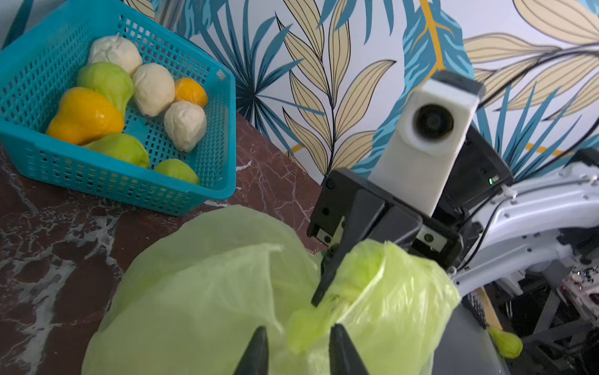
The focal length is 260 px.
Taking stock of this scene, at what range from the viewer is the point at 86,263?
29.9 centimetres

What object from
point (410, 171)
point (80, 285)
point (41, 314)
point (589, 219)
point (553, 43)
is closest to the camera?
point (410, 171)

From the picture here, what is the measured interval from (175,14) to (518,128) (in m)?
0.87

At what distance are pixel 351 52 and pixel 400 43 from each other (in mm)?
108

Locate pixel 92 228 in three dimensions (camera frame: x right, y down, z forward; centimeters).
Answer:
(-25.8, 4.8, 32.4)

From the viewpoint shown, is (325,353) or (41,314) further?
(41,314)

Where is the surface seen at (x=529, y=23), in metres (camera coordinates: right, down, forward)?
(0.454, -0.302, 0.511)

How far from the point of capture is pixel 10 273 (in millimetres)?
257

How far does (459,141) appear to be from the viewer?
0.472 feet

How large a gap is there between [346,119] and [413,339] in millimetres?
616

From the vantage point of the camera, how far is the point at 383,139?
27.12 inches

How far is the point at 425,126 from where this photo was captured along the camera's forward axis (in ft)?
0.49

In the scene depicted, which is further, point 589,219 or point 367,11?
point 367,11

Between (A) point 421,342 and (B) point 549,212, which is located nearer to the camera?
(A) point 421,342

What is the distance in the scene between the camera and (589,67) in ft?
1.72

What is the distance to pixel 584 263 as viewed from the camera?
351 millimetres

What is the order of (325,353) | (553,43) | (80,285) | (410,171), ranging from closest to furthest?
1. (325,353)
2. (410,171)
3. (80,285)
4. (553,43)

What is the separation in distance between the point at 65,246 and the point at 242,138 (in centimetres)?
40.9

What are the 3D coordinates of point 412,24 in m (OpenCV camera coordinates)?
(0.241, -0.327, 0.556)

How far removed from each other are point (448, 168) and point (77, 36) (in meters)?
0.54

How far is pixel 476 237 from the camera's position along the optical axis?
0.941 feet

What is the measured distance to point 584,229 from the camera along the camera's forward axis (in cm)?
33.3

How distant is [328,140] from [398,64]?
242mm
